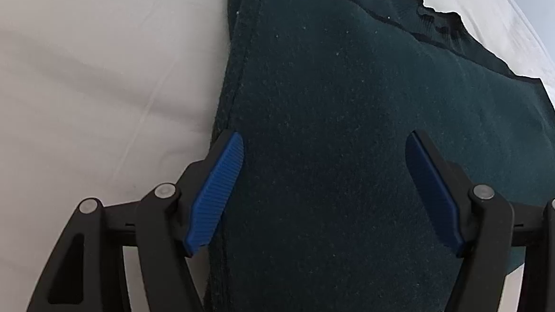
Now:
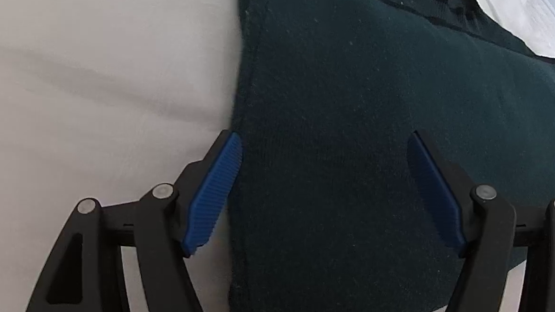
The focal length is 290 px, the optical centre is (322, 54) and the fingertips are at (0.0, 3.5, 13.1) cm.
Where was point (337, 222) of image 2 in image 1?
[316, 230]
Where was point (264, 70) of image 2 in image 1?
[253, 73]
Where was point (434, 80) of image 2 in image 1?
[416, 95]
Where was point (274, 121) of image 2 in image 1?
[258, 125]
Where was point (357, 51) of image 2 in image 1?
[343, 62]
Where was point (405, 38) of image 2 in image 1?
[390, 51]
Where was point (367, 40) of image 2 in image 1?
[352, 51]
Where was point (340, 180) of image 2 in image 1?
[320, 188]
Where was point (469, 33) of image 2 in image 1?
[452, 51]
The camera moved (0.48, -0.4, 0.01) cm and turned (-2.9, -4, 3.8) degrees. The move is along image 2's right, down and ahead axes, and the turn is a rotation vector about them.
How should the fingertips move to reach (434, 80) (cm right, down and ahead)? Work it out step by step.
Match in image 1: (416, 95)
Lens distortion: small
Corrected for the turn = (416, 95) rotated by (2.9, 4, -3.8) degrees = (440, 74)
Parallax in x = 440 − 434 = 6 px, too small to triangulate
Depth by eye ≈ 21.3 cm
Right of the camera ≈ 8.7 cm
Down from the camera ≈ 2.1 cm
Offset = (right, down, depth) − fingertips = (8.7, 2.1, 21.3) − (0.0, 3.5, 13.1) = (8.7, -1.4, 8.2) cm
Between the fingers? no
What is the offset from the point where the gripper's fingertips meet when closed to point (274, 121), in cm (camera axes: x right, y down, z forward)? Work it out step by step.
Match in image 1: (258, 125)
Lens distortion: too large to triangulate
Depth by eye ≈ 14.5 cm
Right of the camera ≈ -2.5 cm
Down from the camera ≈ 3.5 cm
Offset = (right, down, depth) − fingertips = (-2.5, 3.5, 14.5) − (0.0, 3.5, 13.1) = (-2.5, 0.0, 1.4) cm
Between the fingers? maybe
